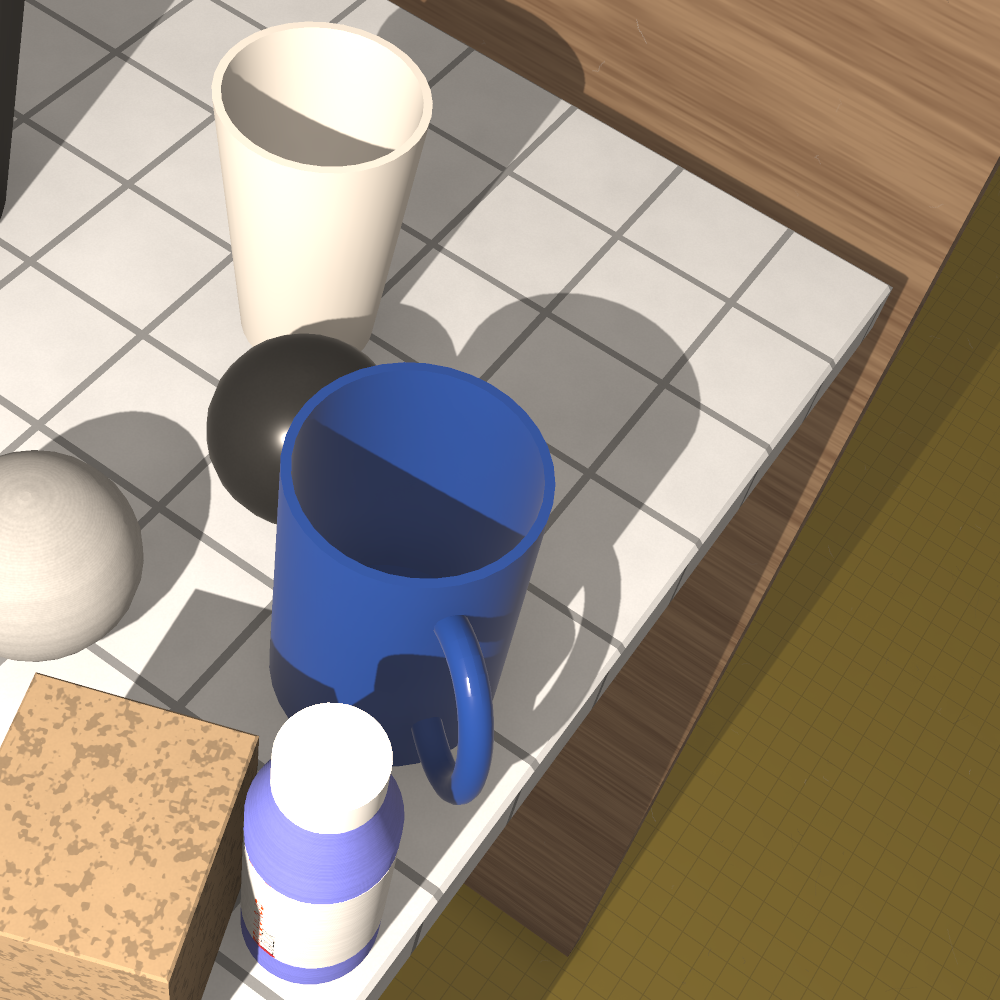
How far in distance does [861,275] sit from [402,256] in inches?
7.66

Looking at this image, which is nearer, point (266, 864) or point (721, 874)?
point (266, 864)

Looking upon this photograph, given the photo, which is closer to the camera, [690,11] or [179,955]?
[179,955]

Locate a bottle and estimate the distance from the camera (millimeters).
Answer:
(320, 845), 406 millimeters

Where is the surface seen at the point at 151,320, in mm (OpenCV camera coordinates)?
(-132, -68, 612)

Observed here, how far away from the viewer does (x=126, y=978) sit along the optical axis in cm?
39.7

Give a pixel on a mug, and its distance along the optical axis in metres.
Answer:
(410,512), 0.534 metres

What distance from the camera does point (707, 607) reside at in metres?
0.974

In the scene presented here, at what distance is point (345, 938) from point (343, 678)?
0.075 meters

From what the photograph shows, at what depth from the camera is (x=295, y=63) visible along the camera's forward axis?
0.558 m

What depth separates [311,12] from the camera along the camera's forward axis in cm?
72.5

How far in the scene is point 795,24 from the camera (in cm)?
66.7

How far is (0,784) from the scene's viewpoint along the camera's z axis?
414 mm

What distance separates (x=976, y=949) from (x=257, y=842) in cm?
125.4

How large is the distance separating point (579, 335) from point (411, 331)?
0.067 meters

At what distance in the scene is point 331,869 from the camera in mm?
412

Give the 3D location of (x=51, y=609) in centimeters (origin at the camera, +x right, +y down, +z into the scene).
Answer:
(-13.4, 3.3, 48.2)

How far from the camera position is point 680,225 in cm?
68.2

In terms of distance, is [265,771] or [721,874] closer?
[265,771]
